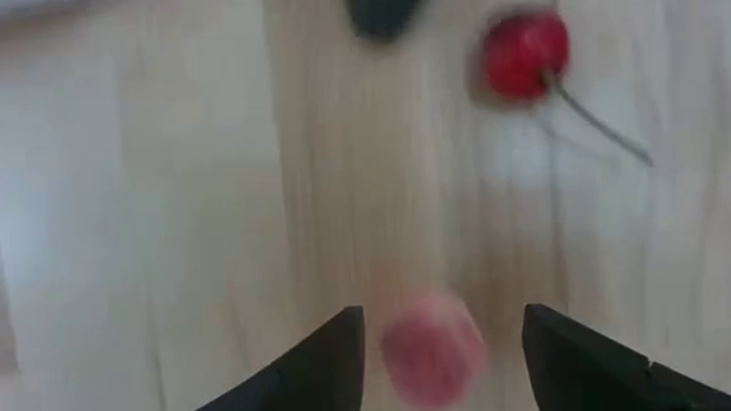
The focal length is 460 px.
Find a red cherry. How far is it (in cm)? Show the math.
Pixel: (526, 39)
Opposite edges: (481, 55), (568, 55)
Apparent size = 568 - 481 = 87 px
Real size ≈ 2.1 cm
Distance = focal length × real size / apparent size = 460 × 2.1 / 87 = 11.1 cm
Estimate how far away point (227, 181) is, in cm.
13.0
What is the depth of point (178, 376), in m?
0.136
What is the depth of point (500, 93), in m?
0.122
